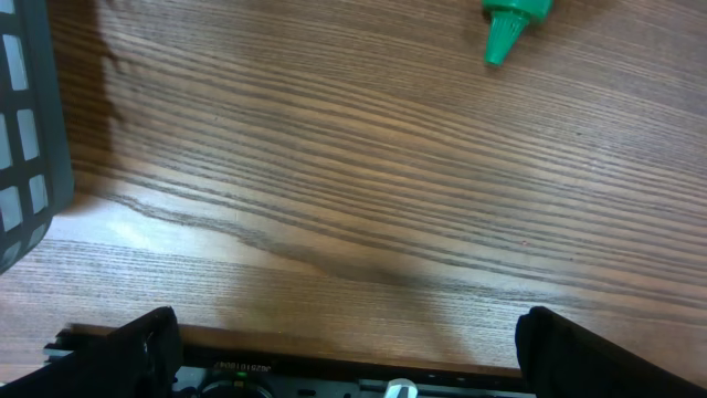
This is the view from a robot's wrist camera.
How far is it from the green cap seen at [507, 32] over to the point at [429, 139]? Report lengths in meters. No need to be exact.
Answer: The distance is about 0.09 meters.
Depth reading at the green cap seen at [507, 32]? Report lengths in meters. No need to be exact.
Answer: The camera is 0.23 meters from the green cap seen at [507, 32].
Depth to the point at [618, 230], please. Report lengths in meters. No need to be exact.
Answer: Maybe 0.31 meters.
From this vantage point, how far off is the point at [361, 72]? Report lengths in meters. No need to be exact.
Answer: Roughly 0.25 meters.
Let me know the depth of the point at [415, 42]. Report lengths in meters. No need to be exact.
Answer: It's 0.25 meters away.
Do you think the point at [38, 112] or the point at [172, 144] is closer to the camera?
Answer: It's the point at [38, 112].
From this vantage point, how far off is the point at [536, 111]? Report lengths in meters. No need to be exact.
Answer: That's 0.27 meters.
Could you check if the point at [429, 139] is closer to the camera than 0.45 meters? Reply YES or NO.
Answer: YES
